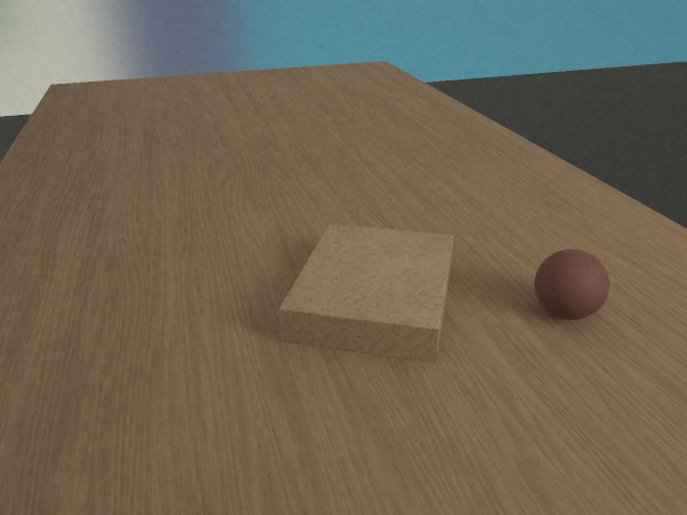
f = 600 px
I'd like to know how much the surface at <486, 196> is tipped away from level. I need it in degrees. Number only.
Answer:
0
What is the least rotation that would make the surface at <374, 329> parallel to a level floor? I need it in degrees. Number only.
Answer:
90
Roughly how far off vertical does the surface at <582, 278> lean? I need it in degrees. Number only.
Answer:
41
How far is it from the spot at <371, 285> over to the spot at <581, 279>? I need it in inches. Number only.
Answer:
4.7
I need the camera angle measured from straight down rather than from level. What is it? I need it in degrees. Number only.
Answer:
61
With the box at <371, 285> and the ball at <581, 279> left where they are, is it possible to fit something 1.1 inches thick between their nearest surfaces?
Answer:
Yes.
